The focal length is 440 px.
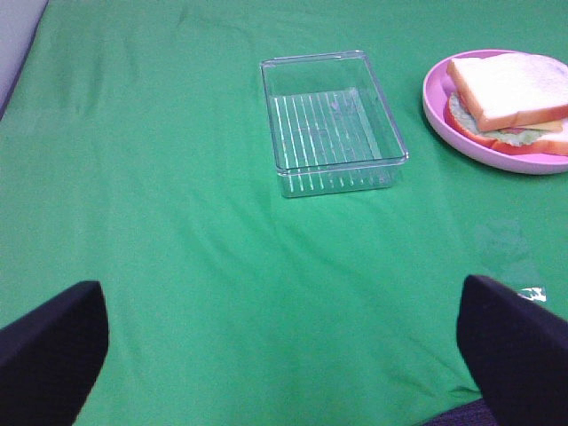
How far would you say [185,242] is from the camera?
1.408ft

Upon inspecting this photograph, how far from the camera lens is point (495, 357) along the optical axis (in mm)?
104

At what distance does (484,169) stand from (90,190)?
1.405ft

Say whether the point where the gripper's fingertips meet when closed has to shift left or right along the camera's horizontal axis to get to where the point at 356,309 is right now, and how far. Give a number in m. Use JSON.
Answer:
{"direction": "right", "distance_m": 0.064}

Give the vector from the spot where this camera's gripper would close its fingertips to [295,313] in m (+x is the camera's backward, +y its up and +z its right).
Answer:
(-0.259, -0.072, 0.012)

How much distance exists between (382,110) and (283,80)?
141mm

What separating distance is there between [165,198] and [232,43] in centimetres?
29.8

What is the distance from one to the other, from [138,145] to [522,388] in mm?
487

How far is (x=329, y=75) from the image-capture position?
0.564 meters

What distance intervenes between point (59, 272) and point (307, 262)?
230 millimetres

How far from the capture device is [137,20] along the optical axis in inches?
27.42

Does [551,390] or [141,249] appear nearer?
[551,390]

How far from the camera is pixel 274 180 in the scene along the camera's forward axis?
0.479 metres

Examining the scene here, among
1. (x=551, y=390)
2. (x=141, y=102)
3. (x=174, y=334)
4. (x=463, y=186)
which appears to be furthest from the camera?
(x=141, y=102)

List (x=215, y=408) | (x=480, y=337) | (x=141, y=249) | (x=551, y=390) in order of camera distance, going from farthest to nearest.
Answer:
(x=141, y=249) > (x=215, y=408) > (x=480, y=337) > (x=551, y=390)

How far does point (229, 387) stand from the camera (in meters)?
0.344

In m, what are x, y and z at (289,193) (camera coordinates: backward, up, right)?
(-0.464, 0.001, 0.008)

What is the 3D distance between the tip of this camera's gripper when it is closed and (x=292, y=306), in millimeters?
272

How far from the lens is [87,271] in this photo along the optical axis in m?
0.411

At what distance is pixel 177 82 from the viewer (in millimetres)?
594

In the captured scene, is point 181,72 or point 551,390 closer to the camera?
point 551,390

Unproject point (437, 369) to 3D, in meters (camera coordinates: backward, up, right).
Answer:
(-0.349, -0.139, 0.122)

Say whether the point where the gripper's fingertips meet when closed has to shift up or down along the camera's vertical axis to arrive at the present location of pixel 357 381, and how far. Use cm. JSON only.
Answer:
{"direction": "down", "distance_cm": 11.5}

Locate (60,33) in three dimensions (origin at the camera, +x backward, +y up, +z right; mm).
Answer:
(-676, 245, -339)

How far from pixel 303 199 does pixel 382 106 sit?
5.41 inches

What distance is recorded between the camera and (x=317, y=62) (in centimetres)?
55.0

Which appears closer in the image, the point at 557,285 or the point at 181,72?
the point at 557,285
